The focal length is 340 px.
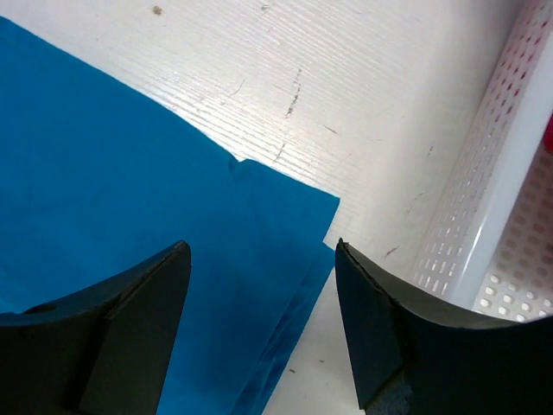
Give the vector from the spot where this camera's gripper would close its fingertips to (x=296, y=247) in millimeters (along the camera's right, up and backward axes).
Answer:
(20, -8, -86)

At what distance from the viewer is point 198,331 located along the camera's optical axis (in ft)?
0.758

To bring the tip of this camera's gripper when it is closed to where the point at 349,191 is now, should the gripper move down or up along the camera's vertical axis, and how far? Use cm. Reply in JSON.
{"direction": "up", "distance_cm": 3.2}

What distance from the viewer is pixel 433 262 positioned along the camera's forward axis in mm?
199

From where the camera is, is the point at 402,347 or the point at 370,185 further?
the point at 370,185

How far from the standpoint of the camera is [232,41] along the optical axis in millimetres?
234

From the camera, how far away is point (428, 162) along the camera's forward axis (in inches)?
9.68

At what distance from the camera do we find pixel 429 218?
0.809 feet

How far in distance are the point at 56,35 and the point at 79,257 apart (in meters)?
0.149

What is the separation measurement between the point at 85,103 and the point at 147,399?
0.199 metres

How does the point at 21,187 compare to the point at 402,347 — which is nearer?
the point at 402,347

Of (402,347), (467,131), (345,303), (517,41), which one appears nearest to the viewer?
(402,347)

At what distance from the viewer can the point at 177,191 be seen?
0.229 metres

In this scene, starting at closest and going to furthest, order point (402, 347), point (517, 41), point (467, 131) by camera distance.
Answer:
1. point (402, 347)
2. point (517, 41)
3. point (467, 131)

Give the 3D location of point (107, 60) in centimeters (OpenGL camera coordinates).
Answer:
(-11.5, 10.3, -22.7)

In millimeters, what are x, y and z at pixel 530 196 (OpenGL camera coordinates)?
(188, 12, -248)

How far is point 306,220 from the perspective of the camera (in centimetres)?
23.7

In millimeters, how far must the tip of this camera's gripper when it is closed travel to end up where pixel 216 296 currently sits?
98

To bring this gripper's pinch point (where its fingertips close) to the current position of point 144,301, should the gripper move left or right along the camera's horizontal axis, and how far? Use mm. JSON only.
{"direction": "left", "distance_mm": 32}

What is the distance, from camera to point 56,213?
0.223m

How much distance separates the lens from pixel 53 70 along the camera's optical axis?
0.725 feet

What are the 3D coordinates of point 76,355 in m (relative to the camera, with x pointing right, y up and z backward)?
(-0.039, -0.028, -0.065)

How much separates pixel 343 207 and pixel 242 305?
99mm

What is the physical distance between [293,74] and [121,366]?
211 millimetres

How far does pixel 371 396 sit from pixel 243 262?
0.147 m

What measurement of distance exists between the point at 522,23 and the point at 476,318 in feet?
0.811

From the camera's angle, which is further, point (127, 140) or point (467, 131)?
point (467, 131)
